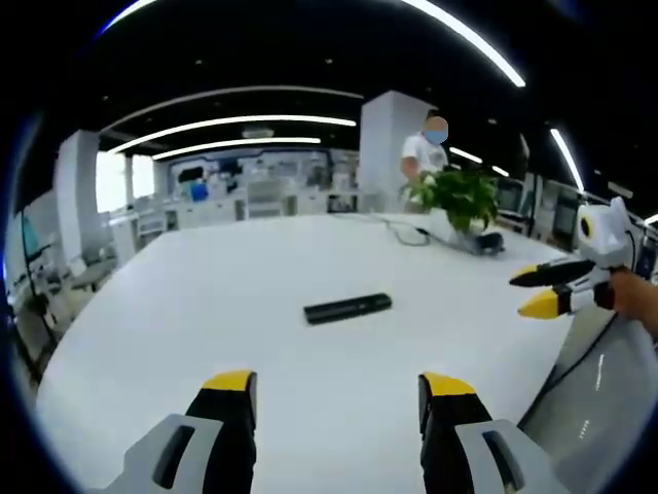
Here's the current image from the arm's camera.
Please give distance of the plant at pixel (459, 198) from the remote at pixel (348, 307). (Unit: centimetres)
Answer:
Best guess: 56.3 cm.
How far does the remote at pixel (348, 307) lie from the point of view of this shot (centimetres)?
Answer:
35.0 cm.
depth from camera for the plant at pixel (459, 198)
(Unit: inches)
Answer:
Estimated at 25.0 in.
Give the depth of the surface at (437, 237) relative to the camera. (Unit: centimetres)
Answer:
About 82.0 cm from the camera.
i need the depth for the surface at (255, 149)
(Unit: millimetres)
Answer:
Around 3745 mm.
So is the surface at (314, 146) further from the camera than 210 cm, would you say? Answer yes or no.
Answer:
Yes
